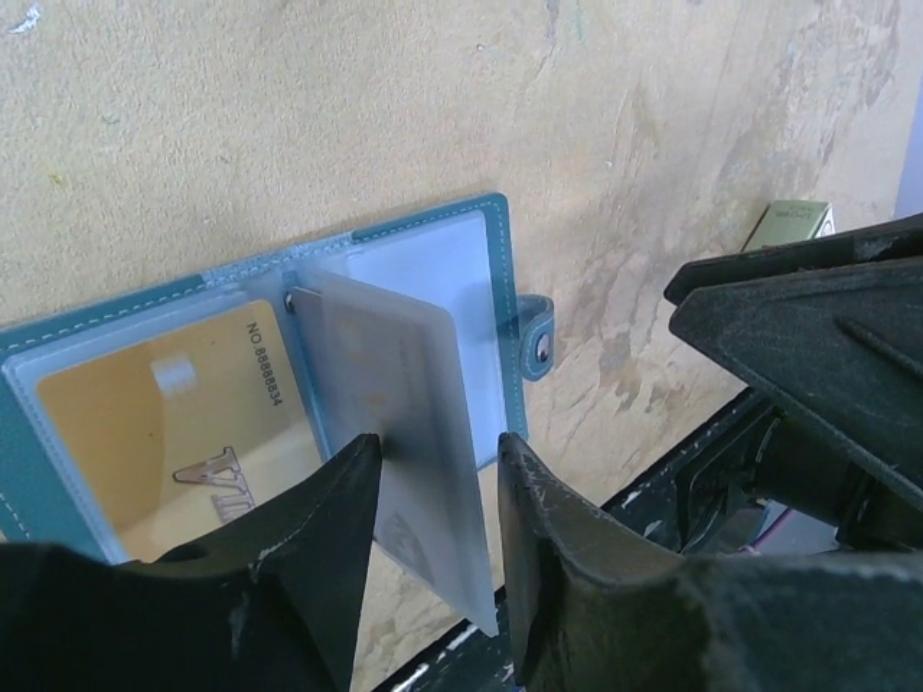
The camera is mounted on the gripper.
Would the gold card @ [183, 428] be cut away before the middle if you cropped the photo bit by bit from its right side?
no
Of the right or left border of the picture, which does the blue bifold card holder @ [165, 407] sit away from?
right
